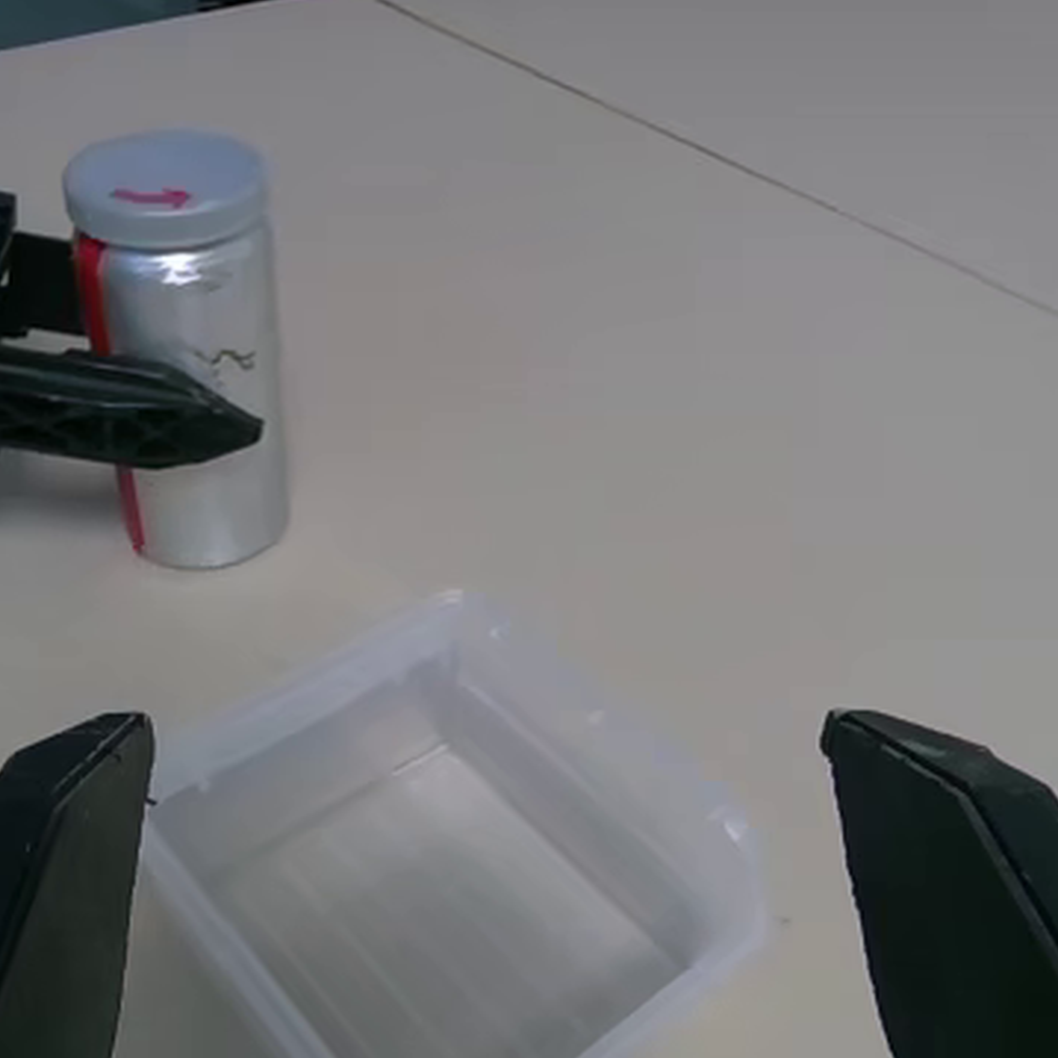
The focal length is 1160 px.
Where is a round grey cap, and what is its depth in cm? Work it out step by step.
Position in the image: (151, 187)
Edges: (66, 190), (263, 190)
Span in the image = 263 − 66 = 197 px
True span ≈ 5.2 cm
Depth = focal length × true span / span in the image = 1160 × 5.2 / 197 = 30.6 cm
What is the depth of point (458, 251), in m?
0.521
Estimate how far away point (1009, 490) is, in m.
0.393
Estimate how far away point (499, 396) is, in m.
0.438
